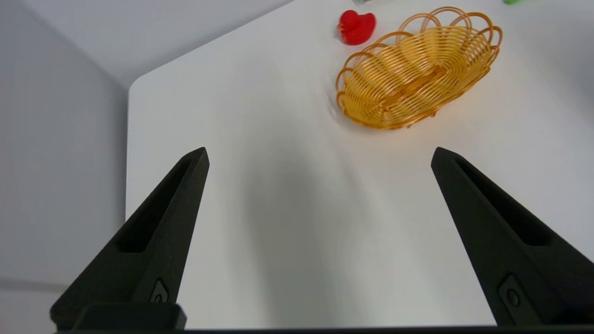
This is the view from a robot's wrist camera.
hey which is further back, the spot at pixel [442, 314] or the basket
It may not be in the frame, in which case answer "absent".
basket
The spot at pixel [518, 38] and the spot at pixel [97, 119]: which one is nearer to the camera?
spot at pixel [518, 38]
